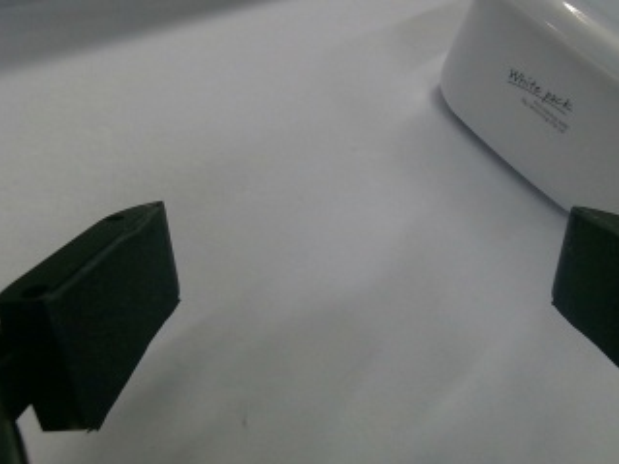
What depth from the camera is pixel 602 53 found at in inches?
4.90

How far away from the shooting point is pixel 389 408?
12.0 centimetres

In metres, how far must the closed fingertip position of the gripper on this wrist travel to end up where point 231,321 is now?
0.050

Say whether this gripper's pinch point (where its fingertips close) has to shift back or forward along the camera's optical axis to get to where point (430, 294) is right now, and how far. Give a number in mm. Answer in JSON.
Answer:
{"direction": "forward", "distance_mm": 30}

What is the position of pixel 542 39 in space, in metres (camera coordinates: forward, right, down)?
(0.137, 0.079, -0.066)

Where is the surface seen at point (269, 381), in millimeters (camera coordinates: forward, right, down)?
(119, -11, 42)

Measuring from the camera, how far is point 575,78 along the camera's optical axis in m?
0.135

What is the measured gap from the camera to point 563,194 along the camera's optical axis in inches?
6.32

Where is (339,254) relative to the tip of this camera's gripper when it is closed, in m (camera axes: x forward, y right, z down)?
(0.033, -0.007, 0.006)

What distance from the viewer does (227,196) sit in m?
0.149

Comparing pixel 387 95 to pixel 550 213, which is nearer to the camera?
pixel 550 213

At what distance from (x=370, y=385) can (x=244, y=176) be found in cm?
8.4

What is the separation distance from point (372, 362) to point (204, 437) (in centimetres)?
5.1

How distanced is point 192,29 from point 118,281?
155mm

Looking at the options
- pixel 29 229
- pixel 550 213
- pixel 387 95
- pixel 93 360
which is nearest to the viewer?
pixel 93 360

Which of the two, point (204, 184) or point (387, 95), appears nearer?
point (204, 184)

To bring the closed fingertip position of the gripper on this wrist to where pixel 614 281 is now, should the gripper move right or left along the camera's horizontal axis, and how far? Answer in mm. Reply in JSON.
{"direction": "right", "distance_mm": 41}

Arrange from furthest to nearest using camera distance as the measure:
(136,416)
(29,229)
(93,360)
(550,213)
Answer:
(550,213) > (29,229) > (136,416) > (93,360)

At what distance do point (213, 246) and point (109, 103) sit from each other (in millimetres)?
74

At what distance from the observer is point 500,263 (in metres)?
0.151

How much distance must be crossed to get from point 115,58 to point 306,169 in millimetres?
93

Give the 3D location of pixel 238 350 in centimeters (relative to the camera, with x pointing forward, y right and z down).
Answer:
(12.2, -2.0, 3.4)

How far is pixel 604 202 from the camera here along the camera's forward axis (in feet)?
0.488

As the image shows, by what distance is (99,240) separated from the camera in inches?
3.04

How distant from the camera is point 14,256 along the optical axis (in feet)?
0.419

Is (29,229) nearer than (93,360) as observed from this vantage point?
No

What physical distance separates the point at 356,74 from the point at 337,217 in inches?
3.22
